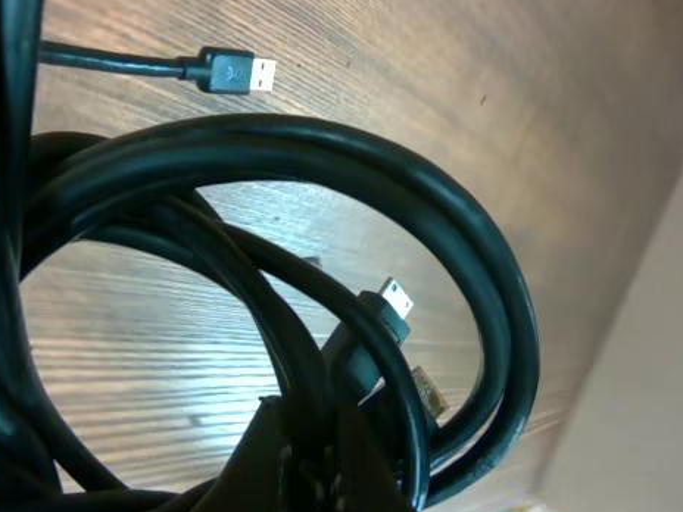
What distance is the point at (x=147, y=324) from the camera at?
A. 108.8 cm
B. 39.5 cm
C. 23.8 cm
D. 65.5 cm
C.
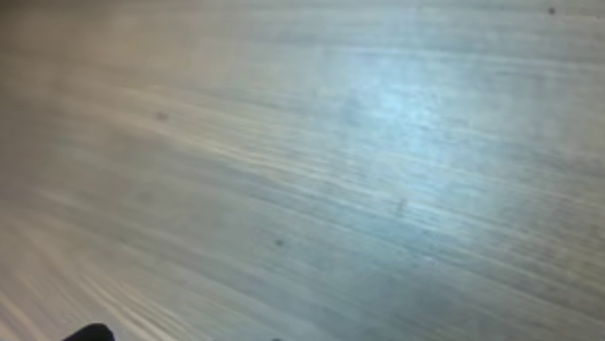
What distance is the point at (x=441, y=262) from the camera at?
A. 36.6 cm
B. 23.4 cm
A.
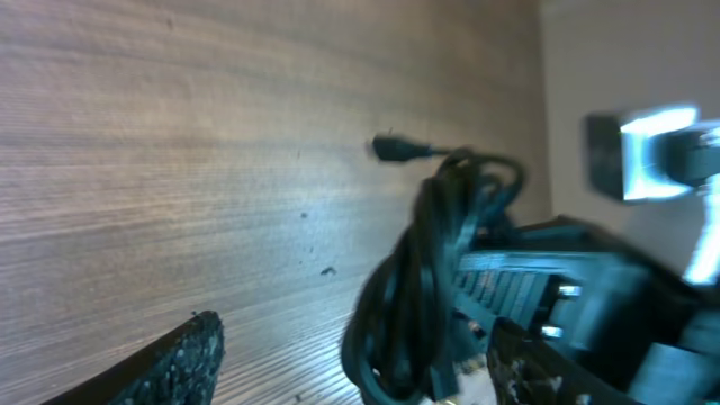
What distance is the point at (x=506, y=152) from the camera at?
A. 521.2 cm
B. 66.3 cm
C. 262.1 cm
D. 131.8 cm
B.
